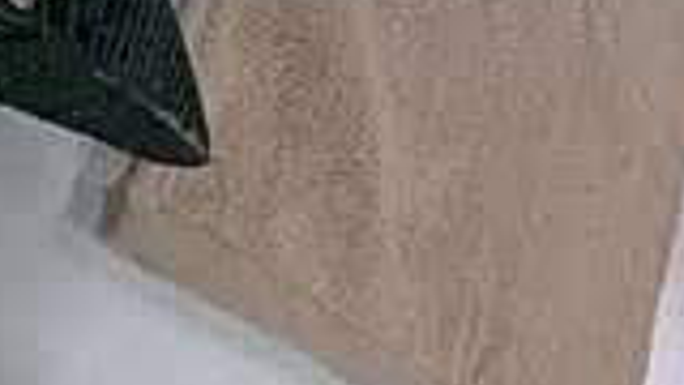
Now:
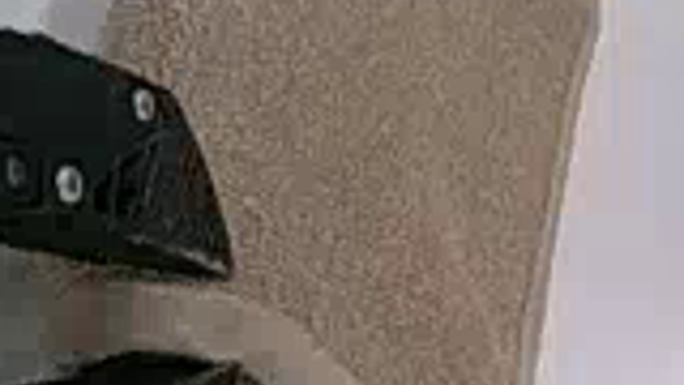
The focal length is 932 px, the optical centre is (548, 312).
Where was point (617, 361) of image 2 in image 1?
out of view
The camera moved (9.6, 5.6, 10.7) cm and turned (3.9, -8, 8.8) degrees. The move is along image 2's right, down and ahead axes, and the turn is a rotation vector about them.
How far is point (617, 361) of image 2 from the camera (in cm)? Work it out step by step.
Match in image 1: out of view, so can't triangulate
Depth ≈ 37.7 cm
